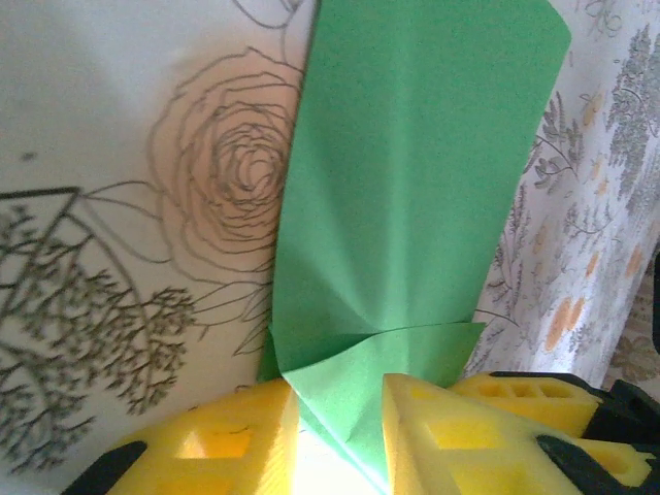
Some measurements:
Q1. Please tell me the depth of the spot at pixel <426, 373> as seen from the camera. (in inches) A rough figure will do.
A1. 6 in

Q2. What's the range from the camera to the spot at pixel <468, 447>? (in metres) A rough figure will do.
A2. 0.07 m

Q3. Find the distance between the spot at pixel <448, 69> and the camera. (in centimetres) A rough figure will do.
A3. 10 cm

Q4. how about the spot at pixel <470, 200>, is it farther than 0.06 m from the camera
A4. yes

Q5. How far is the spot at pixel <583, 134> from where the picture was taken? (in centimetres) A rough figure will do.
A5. 19 cm

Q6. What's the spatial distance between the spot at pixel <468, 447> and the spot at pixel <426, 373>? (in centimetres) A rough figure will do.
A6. 7 cm

